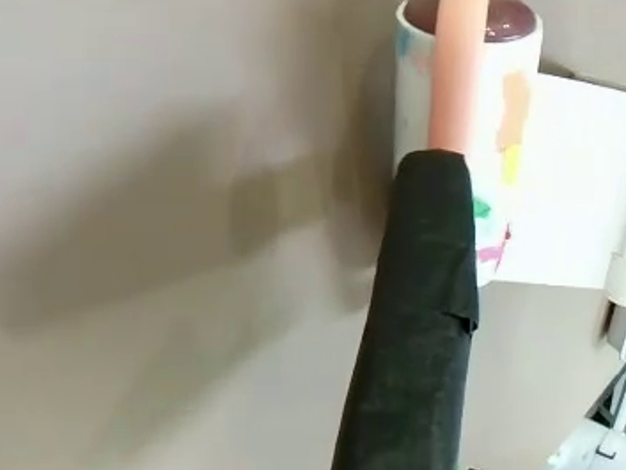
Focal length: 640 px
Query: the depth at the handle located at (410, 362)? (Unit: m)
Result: 0.117 m
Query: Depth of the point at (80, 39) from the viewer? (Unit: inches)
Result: 5.2 in
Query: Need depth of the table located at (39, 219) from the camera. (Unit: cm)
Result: 13.8 cm
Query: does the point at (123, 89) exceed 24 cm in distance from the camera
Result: no
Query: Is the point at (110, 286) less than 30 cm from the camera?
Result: yes
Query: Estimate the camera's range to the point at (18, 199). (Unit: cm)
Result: 13.2 cm
